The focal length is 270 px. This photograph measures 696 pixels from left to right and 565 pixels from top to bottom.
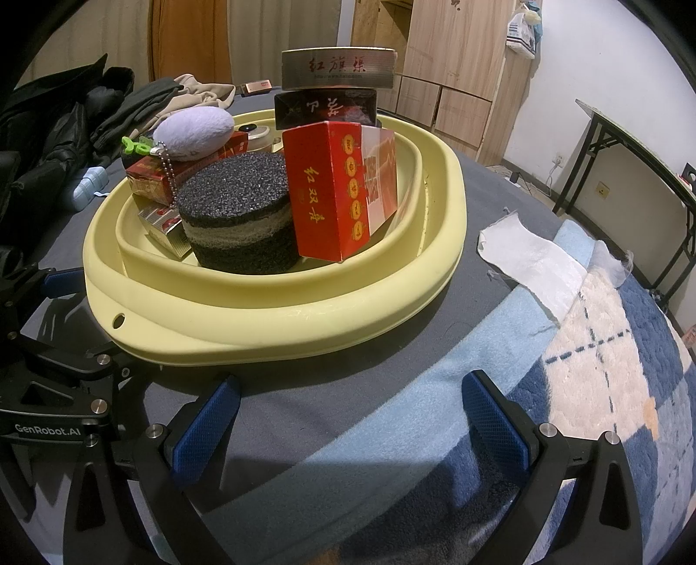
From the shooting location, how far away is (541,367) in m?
0.10

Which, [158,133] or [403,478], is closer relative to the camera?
[403,478]

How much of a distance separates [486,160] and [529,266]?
5.168 feet

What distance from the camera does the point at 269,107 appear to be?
1.081 ft

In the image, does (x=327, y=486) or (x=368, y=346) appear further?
(x=368, y=346)

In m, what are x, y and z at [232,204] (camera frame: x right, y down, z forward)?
(-0.051, -0.039, 0.101)

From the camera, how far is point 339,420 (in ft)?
0.32

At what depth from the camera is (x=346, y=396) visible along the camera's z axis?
0.338 feet

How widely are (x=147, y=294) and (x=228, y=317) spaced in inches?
1.64

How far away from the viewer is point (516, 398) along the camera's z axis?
0.10 meters

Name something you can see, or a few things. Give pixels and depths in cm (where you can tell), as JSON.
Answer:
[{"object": "silver box", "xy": [339, 70]}, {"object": "pale yellow basin", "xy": [270, 322], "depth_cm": 8.2}, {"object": "folding table", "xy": [631, 148]}, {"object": "white cloth", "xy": [535, 261], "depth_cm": 13.9}, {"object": "lilac plush keychain", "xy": [192, 131], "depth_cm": 11.3}, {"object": "tall red box", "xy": [335, 191], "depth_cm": 9.0}]

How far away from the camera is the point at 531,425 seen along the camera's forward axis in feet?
0.20

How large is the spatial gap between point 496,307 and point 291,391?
0.11 metres

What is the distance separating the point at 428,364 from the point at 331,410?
0.150 ft

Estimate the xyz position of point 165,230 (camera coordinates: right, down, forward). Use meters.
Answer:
(-0.108, -0.038, 0.125)

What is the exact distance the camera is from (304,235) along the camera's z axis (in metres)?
0.10

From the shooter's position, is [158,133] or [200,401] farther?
[158,133]

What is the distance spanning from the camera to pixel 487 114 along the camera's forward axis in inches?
41.18
